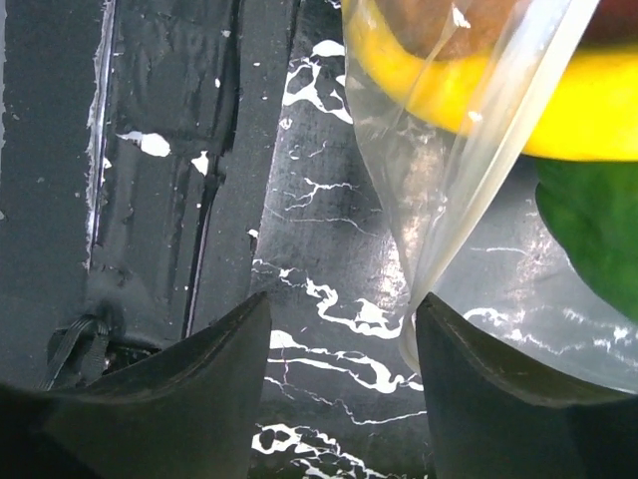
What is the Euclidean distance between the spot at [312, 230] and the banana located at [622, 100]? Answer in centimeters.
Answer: 17.8 cm
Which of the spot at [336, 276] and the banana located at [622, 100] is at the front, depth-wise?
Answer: the banana located at [622, 100]
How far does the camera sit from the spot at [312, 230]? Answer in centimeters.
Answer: 26.5 cm
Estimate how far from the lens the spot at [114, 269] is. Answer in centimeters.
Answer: 27.9 cm
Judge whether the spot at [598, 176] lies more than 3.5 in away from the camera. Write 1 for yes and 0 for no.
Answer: 1
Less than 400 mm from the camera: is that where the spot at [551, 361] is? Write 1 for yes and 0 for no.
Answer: 1
